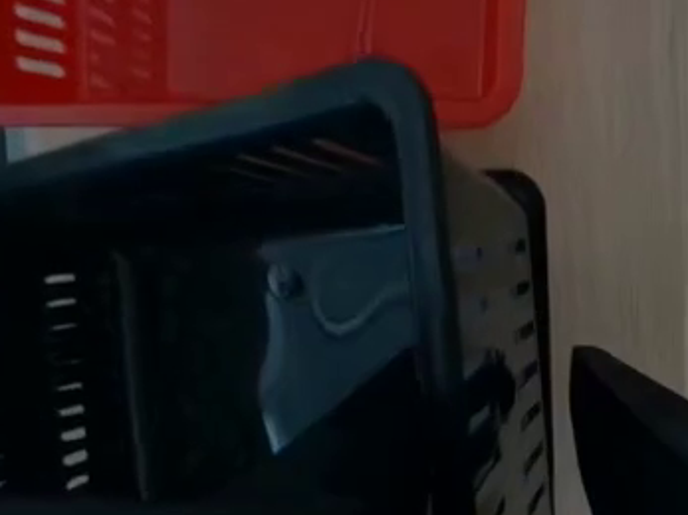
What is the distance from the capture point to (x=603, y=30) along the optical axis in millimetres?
285

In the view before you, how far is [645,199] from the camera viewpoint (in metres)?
0.28

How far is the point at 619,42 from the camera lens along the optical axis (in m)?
0.28

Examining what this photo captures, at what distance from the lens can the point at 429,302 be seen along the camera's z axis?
0.09 m

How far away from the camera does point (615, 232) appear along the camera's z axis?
0.947 feet

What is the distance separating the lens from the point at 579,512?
30.3 centimetres

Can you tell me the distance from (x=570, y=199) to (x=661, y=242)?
4.8cm

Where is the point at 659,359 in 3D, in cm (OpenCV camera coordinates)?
(15.0, 4.9, 28.5)

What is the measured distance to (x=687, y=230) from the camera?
0.909 ft

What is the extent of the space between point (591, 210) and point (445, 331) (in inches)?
9.08

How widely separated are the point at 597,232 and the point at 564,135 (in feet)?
0.16

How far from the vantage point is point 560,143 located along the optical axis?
0.969 ft

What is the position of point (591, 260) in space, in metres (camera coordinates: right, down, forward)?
(0.119, 0.001, 0.293)

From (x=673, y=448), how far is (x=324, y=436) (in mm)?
39

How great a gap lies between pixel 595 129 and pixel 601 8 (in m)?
0.06

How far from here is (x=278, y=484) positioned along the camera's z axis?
63 millimetres

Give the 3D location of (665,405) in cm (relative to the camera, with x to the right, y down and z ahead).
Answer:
(4.1, 1.9, 7.6)

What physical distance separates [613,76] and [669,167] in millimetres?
50
